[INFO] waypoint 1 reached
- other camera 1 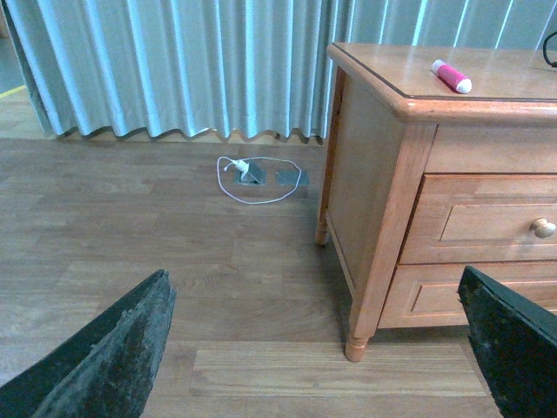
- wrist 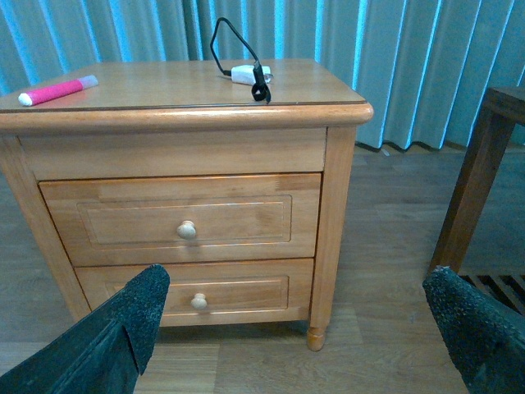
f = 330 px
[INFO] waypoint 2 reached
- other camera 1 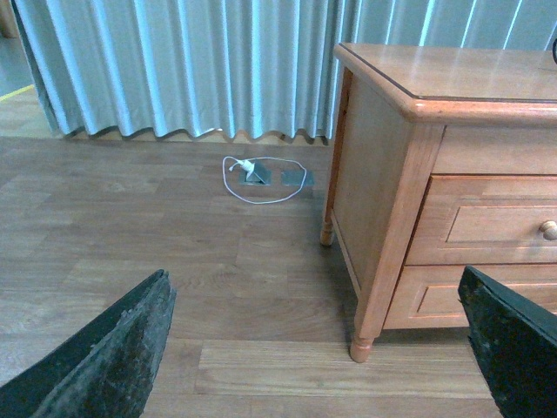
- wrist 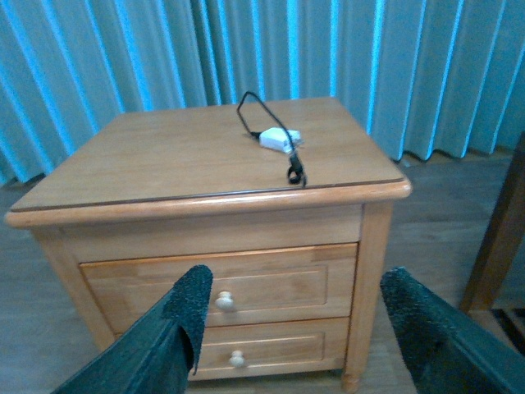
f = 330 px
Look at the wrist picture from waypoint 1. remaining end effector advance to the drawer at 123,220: 0.300 meters
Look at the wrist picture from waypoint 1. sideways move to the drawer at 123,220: left 0.202 meters
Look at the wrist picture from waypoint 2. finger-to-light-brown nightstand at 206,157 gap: 0.384 meters
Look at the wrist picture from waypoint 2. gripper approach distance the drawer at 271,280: 0.261 meters
